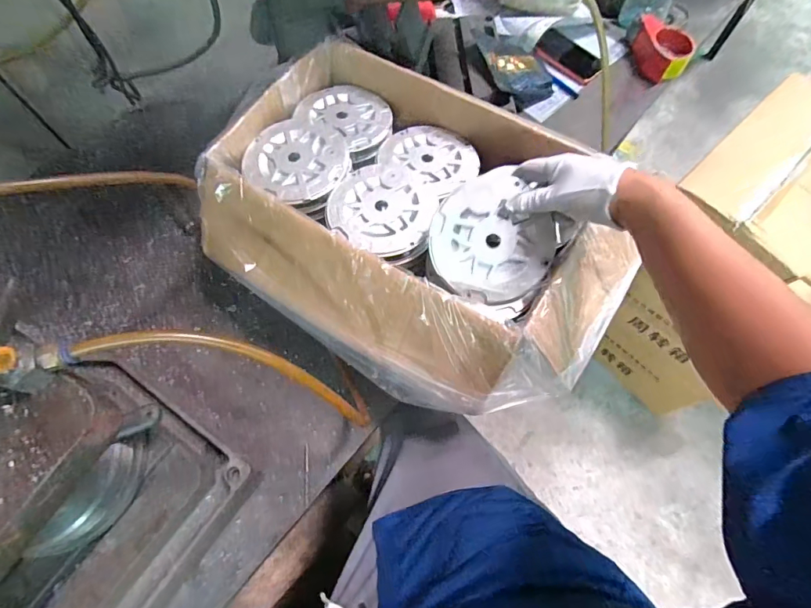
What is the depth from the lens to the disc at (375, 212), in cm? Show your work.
Edges: (328, 198), (426, 242)
Physical size across the view ≈ 13.4 cm
Size in pixels = sqrt((426 - 328)^2 + (242 - 198)^2) = 107 px
Focal length ≈ 440 px
Depth = focal length * physical size / size in pixels = 440 * 13.4 / 107 = 55.1 cm
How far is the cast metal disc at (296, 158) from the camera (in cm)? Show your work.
Edges: (241, 162), (351, 162)
Physical size across the view ≈ 14.5 cm
Size in pixels = 351 - 241 = 110 px
Depth = focal length * physical size / size in pixels = 440 * 14.5 / 110 = 58.0 cm
